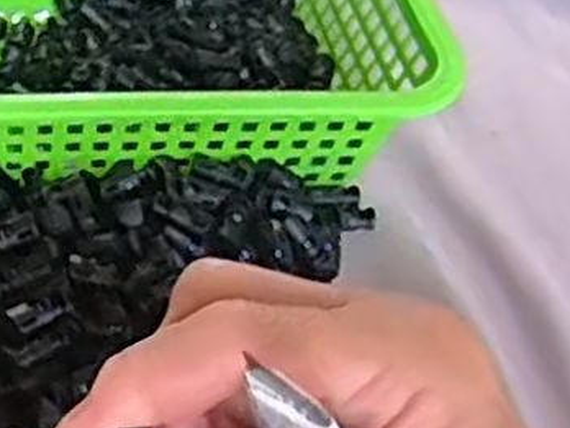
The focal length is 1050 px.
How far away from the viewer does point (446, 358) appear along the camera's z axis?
0.751ft

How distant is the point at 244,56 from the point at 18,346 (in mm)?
232

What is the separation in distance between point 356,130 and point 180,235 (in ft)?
0.326

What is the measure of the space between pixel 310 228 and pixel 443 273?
0.066 metres

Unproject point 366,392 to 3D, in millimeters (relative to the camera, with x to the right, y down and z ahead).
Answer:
(15, 36, 219)

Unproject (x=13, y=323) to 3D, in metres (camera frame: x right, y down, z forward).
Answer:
(-0.102, 0.042, 0.385)

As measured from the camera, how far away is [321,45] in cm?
59.6

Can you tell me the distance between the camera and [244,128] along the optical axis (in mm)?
478

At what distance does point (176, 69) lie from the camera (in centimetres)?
54.3

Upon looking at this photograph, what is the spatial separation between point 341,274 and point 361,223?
0.104ft

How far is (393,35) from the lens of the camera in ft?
1.764

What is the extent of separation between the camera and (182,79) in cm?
54.0

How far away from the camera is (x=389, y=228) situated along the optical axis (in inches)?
20.64

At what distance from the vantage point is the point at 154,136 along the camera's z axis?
46.6 centimetres

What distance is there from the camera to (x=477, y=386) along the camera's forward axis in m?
0.230

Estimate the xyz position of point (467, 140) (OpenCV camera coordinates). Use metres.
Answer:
(0.092, -0.039, 0.586)
